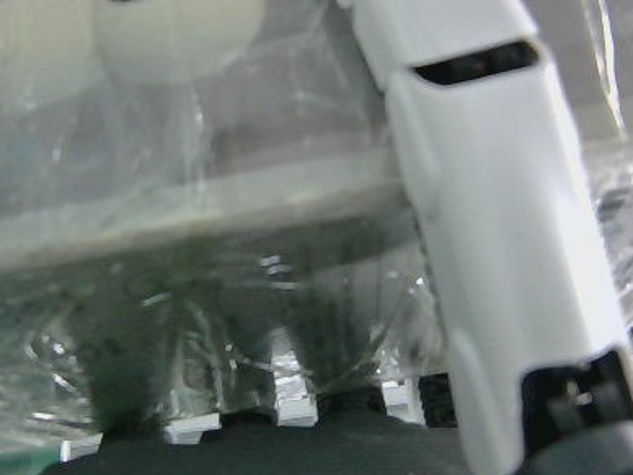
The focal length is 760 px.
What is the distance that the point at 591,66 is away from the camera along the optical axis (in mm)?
99

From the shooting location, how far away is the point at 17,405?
0.14 meters

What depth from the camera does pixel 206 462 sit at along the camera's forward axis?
0.11m

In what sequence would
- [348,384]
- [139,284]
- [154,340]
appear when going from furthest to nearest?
1. [348,384]
2. [154,340]
3. [139,284]

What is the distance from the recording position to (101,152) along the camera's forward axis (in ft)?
0.36

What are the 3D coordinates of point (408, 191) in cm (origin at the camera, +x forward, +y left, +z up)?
(8.6, -1.0, 0.5)

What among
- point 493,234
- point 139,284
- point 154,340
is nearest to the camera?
point 493,234

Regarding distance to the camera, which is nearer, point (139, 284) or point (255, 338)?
point (139, 284)

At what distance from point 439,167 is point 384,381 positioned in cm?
9.1

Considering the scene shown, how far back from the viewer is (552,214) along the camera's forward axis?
0.08m

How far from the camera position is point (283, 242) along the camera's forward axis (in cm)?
9.7

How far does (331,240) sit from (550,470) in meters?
0.04

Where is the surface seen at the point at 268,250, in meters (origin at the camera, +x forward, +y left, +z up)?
(0.098, 0.006, -0.002)

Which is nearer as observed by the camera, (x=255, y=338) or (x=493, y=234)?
(x=493, y=234)

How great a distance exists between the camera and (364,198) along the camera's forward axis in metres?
0.09

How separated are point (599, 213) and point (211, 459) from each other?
0.07 m

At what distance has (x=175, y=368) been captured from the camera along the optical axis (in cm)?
13.6

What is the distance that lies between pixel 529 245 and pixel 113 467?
0.07 meters

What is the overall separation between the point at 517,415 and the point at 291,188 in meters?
0.04

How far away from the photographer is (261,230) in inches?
3.79

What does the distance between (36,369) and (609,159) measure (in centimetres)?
9.2

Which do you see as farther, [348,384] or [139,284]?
[348,384]

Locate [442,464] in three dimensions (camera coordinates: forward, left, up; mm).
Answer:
(108, -18, -32)
